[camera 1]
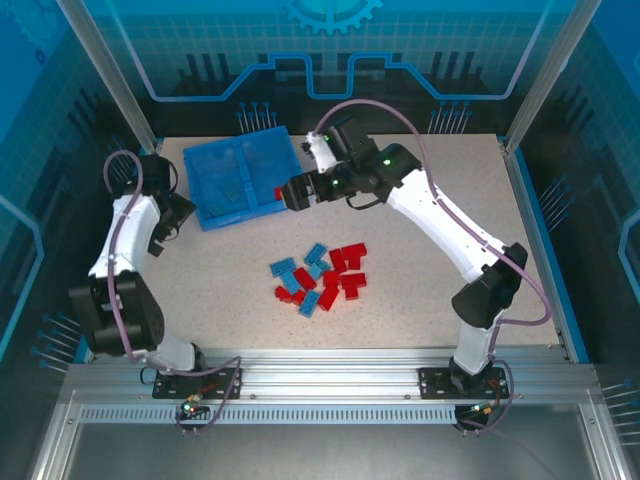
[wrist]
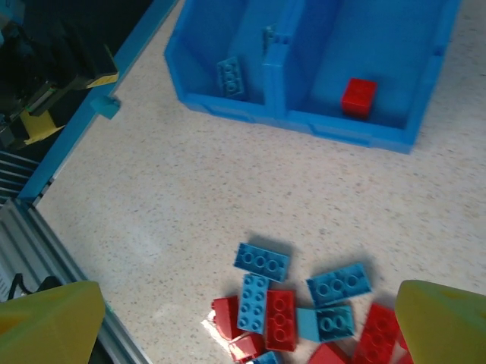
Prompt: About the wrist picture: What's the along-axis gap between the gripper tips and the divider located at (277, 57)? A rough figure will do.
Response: 269mm

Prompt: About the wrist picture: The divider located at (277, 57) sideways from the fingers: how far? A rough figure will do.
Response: 32mm right

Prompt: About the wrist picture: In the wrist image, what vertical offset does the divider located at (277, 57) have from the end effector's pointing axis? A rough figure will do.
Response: 55mm up

